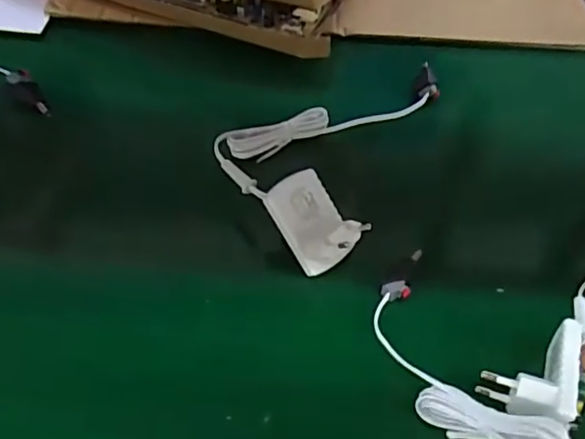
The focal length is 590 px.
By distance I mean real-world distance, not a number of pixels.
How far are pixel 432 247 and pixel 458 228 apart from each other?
0.197 feet

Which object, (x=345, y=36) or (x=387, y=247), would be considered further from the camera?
(x=387, y=247)

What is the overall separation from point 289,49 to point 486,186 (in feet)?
2.053

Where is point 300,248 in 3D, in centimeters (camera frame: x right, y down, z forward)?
(0.5, 1.8, 35.3)

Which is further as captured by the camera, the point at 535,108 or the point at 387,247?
the point at 387,247

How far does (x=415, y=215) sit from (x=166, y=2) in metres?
0.693

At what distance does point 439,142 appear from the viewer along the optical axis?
1.051 meters

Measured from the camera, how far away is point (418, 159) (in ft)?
3.532

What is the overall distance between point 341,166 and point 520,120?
0.343 metres

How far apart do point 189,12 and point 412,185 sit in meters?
0.676

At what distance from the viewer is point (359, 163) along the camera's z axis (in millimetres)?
1128

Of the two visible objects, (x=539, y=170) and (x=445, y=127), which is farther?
(x=445, y=127)

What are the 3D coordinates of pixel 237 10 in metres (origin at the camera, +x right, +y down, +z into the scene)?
(-0.045, -0.172, 0.490)

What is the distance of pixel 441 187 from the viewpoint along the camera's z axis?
1055 millimetres

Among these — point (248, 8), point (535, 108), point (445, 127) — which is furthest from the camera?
point (445, 127)

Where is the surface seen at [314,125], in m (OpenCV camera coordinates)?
(0.016, -0.069, 0.436)

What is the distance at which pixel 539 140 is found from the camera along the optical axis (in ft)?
3.057

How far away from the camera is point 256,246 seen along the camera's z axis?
0.427 m

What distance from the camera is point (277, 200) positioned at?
0.358m

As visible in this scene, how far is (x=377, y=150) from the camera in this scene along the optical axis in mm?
1110

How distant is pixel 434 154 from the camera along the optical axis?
3.474ft

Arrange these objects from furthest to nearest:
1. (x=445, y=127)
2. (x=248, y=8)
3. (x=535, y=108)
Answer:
(x=445, y=127)
(x=535, y=108)
(x=248, y=8)

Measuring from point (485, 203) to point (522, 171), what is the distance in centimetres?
8.4
